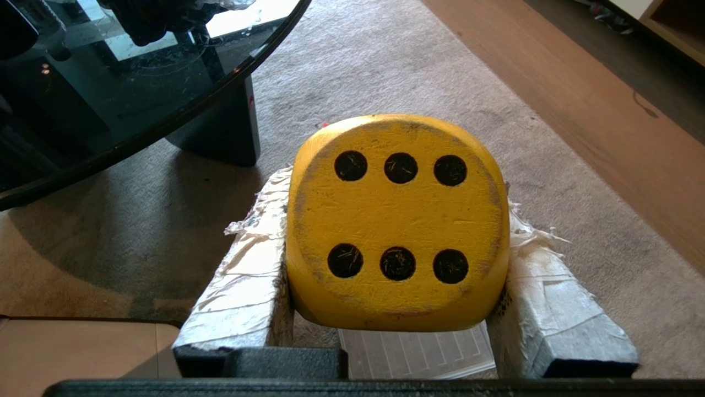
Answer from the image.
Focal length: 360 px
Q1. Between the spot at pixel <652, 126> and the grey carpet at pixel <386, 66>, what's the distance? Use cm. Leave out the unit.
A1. 73.0

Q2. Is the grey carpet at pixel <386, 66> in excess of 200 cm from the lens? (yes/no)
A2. no

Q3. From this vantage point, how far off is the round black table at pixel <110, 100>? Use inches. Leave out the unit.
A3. 14.4

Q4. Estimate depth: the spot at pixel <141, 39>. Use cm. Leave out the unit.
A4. 41.0

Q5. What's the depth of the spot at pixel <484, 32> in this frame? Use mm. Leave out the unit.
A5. 1097

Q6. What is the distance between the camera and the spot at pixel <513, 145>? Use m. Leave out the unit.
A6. 0.881

